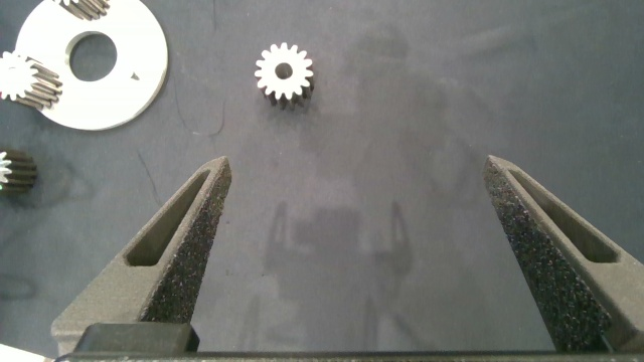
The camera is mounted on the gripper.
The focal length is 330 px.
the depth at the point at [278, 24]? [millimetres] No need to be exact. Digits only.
315
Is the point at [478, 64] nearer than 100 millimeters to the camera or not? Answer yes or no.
no
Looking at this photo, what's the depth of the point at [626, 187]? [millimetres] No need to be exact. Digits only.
302
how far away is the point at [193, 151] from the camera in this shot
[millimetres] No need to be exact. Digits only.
306
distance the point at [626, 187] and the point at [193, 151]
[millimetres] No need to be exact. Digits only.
405
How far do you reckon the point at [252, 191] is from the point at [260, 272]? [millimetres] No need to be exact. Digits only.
74
